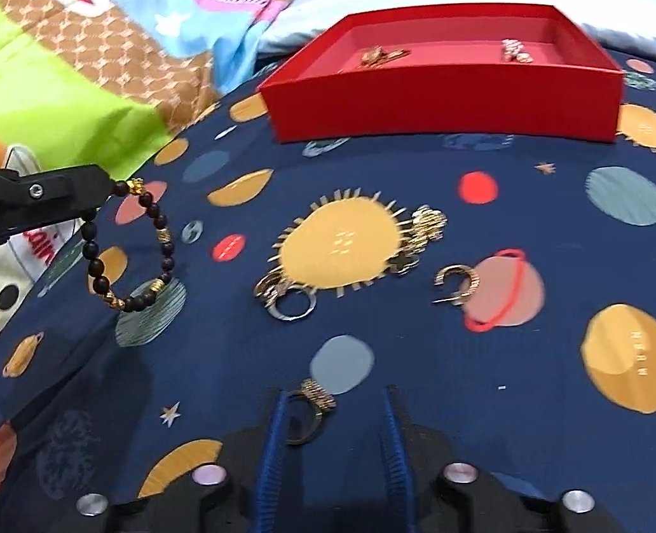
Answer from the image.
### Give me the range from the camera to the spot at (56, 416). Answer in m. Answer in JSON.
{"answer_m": 0.168}

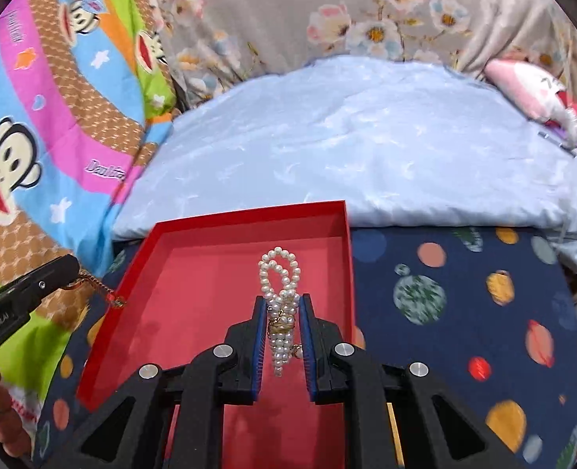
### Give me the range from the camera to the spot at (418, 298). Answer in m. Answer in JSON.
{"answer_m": 0.196}

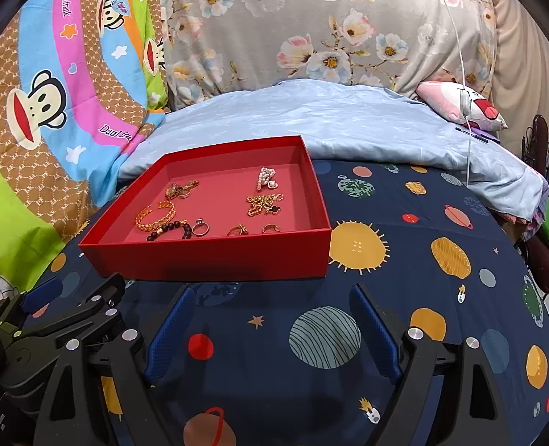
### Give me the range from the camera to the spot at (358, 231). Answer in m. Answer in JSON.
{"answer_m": 0.220}

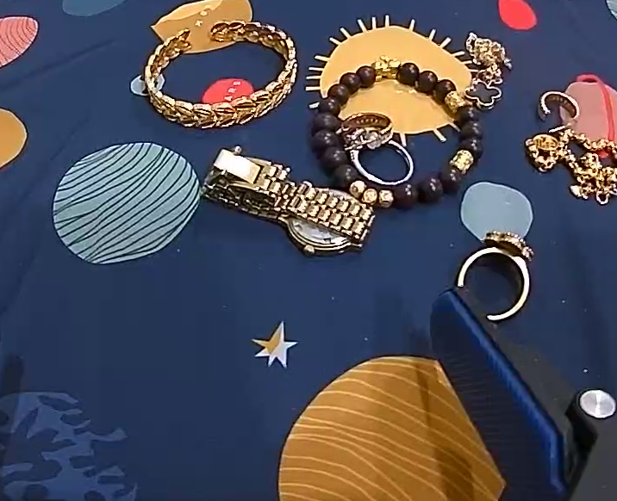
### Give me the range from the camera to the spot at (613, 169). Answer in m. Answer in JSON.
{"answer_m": 0.166}

